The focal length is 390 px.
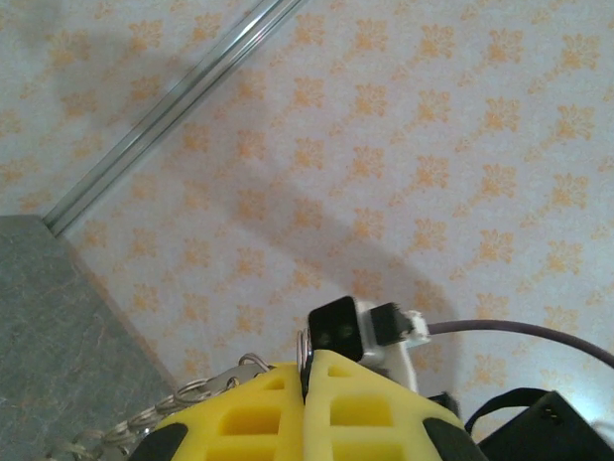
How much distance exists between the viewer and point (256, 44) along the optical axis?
1.963ft

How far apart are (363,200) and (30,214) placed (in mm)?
534

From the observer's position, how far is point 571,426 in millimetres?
200

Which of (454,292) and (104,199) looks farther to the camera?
(104,199)

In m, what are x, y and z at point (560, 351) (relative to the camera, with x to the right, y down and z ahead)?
(0.370, 0.176, 0.569)

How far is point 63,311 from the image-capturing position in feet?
1.786

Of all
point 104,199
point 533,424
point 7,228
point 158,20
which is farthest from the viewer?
point 104,199

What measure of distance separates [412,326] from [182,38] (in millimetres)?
485

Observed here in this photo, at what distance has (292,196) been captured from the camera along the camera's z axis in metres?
0.616

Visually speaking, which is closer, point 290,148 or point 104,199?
point 290,148

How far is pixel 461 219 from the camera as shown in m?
0.578

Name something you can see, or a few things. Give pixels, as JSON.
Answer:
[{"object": "keyring", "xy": [303, 347]}]

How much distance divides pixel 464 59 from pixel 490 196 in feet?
0.660

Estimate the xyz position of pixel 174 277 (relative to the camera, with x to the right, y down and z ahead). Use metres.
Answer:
(-0.226, 0.080, 0.657)

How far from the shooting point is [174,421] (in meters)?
0.064

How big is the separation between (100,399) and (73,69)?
410 millimetres

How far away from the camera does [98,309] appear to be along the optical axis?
1.974 feet

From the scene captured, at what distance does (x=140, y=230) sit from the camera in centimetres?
66.1
